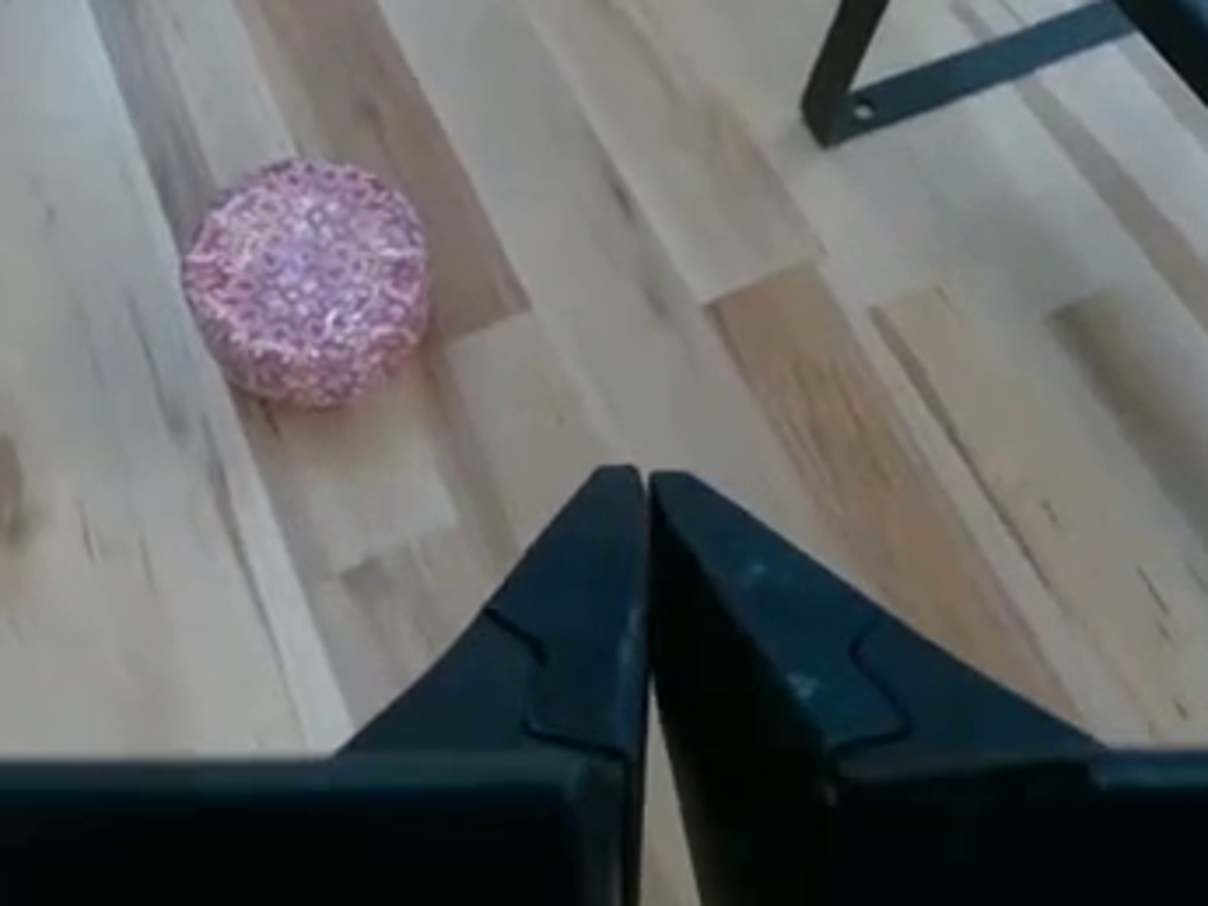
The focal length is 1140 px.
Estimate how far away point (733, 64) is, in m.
0.376
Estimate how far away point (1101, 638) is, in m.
0.293
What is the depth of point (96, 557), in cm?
29.3
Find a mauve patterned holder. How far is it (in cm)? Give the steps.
Pixel: (309, 260)
Opposite edges: (259, 174), (367, 390)
Size in the image = √((367 − 259)² + (390 − 174)²) = 241 px
True size ≈ 6.4 cm
Distance from the camera = focal length × true size ÷ size in the image = 1140 × 6.4 ÷ 241 = 30.3 cm
